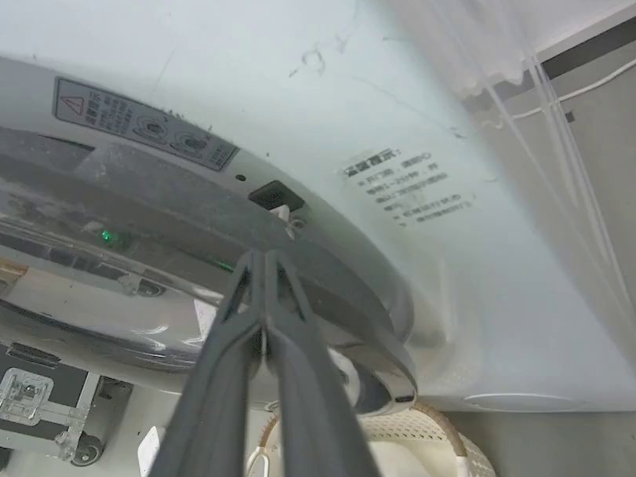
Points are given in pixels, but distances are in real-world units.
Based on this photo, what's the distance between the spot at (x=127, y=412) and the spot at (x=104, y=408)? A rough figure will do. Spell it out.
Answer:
one hundred forty-nine millimetres
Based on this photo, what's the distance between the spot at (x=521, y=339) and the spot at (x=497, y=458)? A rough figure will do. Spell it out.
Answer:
three hundred twenty-five millimetres
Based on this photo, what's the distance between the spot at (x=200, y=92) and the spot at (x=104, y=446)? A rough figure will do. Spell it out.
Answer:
one thousand three hundred eighty-five millimetres
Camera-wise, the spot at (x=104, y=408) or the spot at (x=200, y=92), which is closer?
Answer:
the spot at (x=200, y=92)
